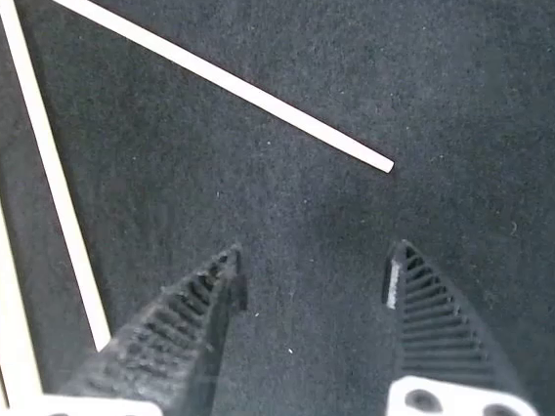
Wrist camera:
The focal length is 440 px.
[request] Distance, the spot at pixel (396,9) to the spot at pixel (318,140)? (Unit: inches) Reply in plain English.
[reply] In the real scene, the spot at pixel (396,9) and the spot at pixel (318,140) are separated by 2.3 inches, point to point.
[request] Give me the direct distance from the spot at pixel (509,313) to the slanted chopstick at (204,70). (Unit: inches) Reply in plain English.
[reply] The spot at pixel (509,313) and the slanted chopstick at (204,70) are 5.9 inches apart.
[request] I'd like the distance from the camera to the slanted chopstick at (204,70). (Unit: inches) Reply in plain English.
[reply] The picture puts the slanted chopstick at (204,70) at a depth of 6.8 inches.
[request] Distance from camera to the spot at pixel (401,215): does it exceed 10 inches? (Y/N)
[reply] N.
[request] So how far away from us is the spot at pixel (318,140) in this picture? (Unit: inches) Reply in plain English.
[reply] In camera coordinates, the spot at pixel (318,140) has a depth of 6.8 inches.
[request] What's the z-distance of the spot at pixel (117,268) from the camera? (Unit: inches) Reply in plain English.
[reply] Looking through the camera, the spot at pixel (117,268) is about 6.8 inches away.
